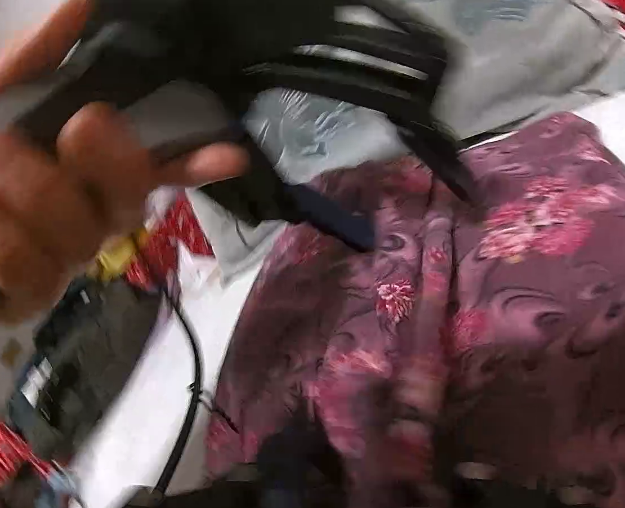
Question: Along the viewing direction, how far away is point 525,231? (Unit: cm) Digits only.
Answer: 13.2

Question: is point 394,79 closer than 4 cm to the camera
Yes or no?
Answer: no

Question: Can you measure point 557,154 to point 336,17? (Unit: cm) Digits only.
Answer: 14.4

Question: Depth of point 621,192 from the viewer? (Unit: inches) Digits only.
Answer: 4.1

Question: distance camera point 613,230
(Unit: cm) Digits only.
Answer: 9.6

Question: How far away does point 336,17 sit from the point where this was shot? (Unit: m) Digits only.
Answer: 0.091

